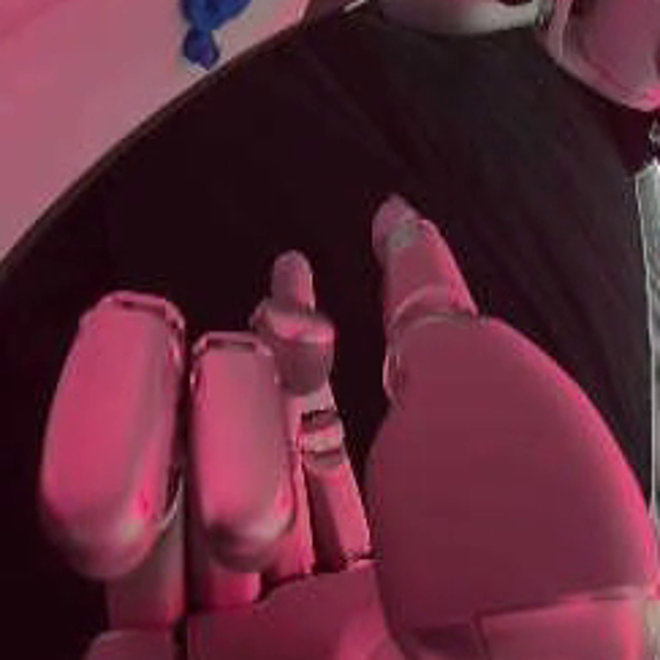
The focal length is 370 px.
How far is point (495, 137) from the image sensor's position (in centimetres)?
112.1

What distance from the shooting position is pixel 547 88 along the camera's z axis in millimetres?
1545

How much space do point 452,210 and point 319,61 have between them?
0.463 meters

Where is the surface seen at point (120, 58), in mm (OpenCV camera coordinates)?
(-120, -122, 169)

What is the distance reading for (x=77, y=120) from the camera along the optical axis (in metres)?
0.169

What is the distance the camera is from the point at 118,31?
15.4 cm

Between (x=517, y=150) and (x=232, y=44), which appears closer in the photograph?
(x=232, y=44)

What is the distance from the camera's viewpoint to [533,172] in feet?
3.893

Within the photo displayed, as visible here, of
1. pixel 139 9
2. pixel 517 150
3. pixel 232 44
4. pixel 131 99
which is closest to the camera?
pixel 139 9

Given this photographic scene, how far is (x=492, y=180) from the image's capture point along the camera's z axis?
103.6cm

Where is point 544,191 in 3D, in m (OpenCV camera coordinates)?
(0.797, -0.433, 1.190)

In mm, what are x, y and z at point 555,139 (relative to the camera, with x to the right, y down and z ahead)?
(1013, -722, 1391)

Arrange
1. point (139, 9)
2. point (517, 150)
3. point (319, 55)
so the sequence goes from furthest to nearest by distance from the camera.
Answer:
point (517, 150)
point (319, 55)
point (139, 9)

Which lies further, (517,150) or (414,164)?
(517,150)

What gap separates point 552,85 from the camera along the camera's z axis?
1.615m

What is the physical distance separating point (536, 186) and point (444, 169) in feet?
1.648

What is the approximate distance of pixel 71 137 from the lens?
17.3cm

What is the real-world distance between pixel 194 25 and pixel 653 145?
3.120m

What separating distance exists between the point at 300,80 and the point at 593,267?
125.0 centimetres

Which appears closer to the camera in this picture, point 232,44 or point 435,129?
point 232,44

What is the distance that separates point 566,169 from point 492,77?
0.479m

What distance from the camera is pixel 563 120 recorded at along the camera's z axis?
1523mm

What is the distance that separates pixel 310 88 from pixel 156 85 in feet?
2.202
